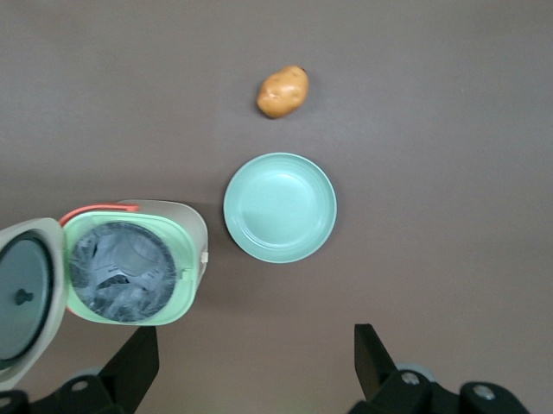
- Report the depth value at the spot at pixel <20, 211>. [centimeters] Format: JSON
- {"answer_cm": 59.3}
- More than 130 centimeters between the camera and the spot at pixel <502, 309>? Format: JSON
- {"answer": false}
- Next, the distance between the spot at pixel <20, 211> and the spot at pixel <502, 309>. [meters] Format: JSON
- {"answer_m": 0.944}
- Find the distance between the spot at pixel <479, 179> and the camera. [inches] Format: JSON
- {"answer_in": 24.5}
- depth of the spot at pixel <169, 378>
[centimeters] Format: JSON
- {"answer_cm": 66.2}
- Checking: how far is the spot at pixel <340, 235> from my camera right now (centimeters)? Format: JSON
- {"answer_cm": 62.9}
